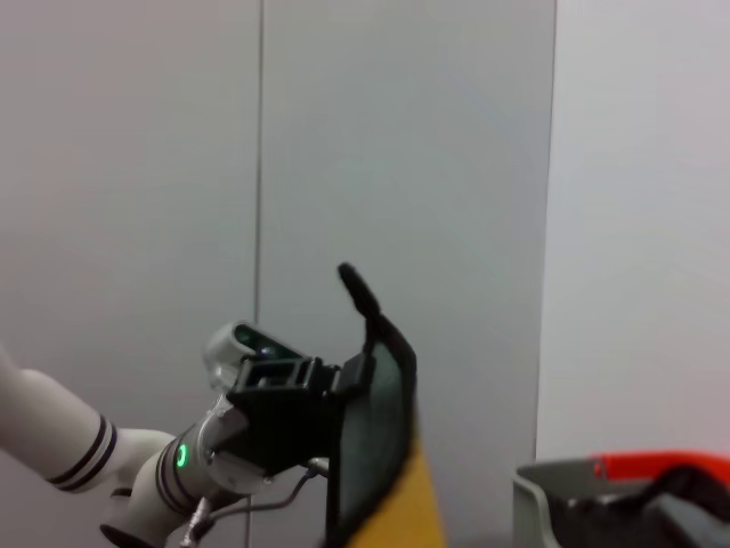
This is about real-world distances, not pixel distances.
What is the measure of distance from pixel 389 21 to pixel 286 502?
1.908ft

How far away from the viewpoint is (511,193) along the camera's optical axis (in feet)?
2.97

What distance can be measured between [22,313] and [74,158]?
16.4 centimetres

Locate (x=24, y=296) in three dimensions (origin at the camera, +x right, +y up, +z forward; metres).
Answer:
(-0.347, -0.020, 0.695)

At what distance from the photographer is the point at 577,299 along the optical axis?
875 mm

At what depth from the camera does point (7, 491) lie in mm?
703

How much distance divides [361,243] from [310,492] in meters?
0.30

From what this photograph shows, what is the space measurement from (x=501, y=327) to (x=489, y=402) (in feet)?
0.33

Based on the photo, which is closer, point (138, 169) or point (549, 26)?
point (138, 169)

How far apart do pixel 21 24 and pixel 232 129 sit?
0.728 ft

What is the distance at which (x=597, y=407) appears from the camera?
33.04 inches

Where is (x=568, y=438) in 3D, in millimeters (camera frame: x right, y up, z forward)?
(249, -207, 884)

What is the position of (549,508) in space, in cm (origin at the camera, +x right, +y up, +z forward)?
(13.3, -17.6, 52.7)

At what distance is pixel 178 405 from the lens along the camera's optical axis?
762 mm

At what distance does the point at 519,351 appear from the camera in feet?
3.04

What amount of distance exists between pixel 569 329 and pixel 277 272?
1.248 feet

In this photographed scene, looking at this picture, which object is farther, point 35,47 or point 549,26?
point 549,26

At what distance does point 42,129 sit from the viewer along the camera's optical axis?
69.1cm

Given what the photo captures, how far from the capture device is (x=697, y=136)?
723 mm

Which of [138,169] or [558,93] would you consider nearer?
[138,169]

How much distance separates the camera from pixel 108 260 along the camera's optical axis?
2.368 ft
